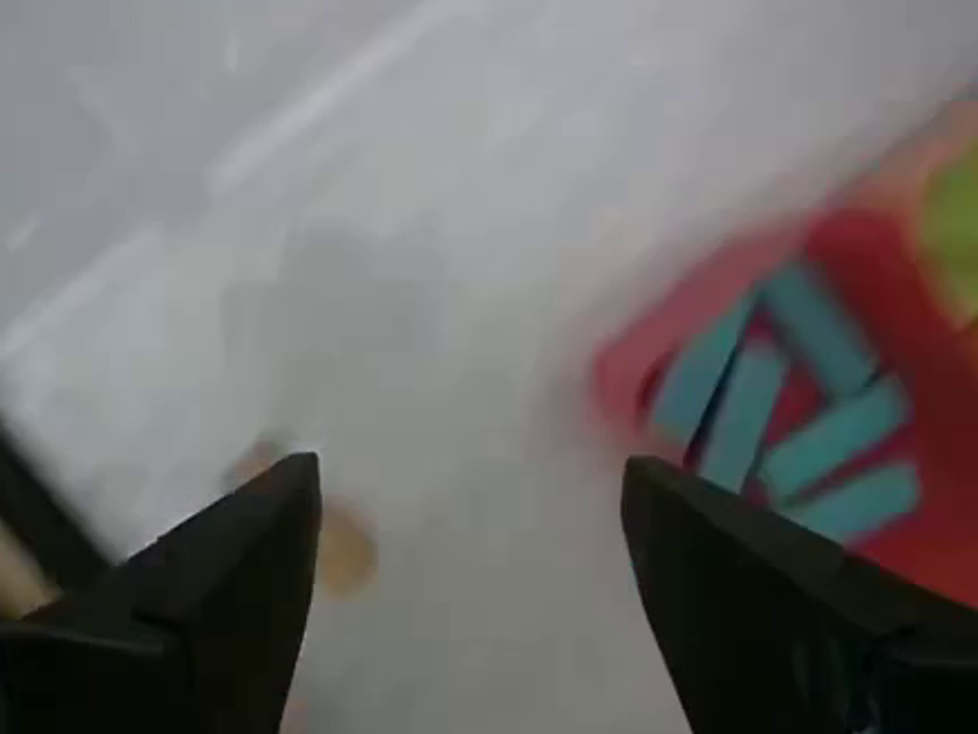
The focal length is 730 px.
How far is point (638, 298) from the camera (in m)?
0.335
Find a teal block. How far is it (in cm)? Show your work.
Pixel: (862, 419)
Endpoints: (764, 482), (902, 395)
Size in pixels = √((902 − 764)² + (482 − 395)²) = 163 px
Physical size ≈ 7.6 cm
Depth = focal length × physical size ÷ size in pixels = 730 × 7.6 ÷ 163 = 34.0 cm
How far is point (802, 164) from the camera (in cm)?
33.3
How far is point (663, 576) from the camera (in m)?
0.090
